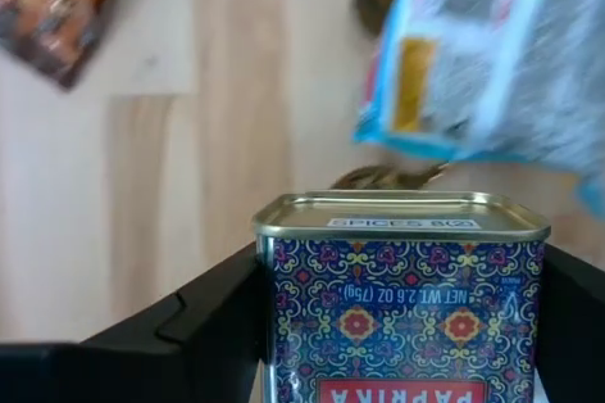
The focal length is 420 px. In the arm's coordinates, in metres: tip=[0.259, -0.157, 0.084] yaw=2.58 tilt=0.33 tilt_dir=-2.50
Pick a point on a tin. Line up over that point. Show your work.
Tin: at (400, 300)
Where the gripper would land: (388, 254)
Gap right in the image ~ -0.004 m
Gap up in the image ~ -0.004 m
Image right, in the arm's axes = (cos(yaw), sin(yaw)) = (cos(2.58), sin(2.58)) = (-0.846, 0.533)
Image up, in the arm's axes = (-sin(yaw), cos(yaw)) = (-0.533, -0.846)
Move = gap right * image right + gap up * image up = -0.004 * (-0.846, 0.533) + (-0.004) * (-0.533, -0.846) = (0.006, 0.001) m
New position = tip + move = (0.259, -0.157) + (0.006, 0.001) = (0.265, -0.156) m
Length of the move = sqrt(0.006**2 + 0.001**2) = 0.006 m
Lined up before the move (within 0.02 m)? 0.006 < 0.02, so yes
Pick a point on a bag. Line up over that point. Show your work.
Bag: at (499, 57)
Where the gripper would land: (388, 254)
Gap right in the image ~ 0.053 m
Gap up in the image ~ 0.065 m
Image right, in the arm's axes = (cos(yaw), sin(yaw)) = (cos(2.58), sin(2.58)) = (-0.846, 0.533)
Image up, in the arm's axes = (-sin(yaw), cos(yaw)) = (-0.533, -0.846)
Move = gap right * image right + gap up * image up = 0.053 * (-0.846, 0.533) + 0.065 * (-0.533, -0.846) = (-0.079, -0.027) m
New position = tip + move = (0.259, -0.157) + (-0.079, -0.027) = (0.180, -0.184) m
Length of the move = sqrt((-0.079)**2 + (-0.027)**2) = 0.083 m
Lined up before the move (within 0.02 m)? 0.083 >= 0.02, so no
